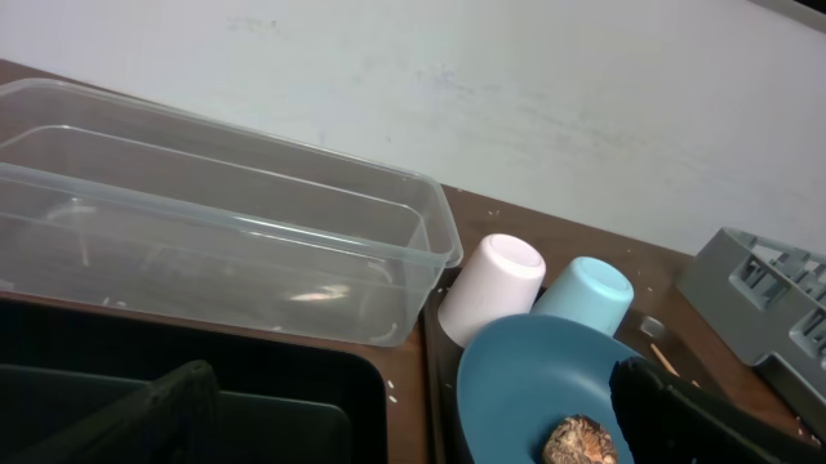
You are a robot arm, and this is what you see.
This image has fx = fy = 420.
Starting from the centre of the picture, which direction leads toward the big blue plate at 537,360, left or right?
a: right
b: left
a
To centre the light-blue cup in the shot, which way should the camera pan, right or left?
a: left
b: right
b
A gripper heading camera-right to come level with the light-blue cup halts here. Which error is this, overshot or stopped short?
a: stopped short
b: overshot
a
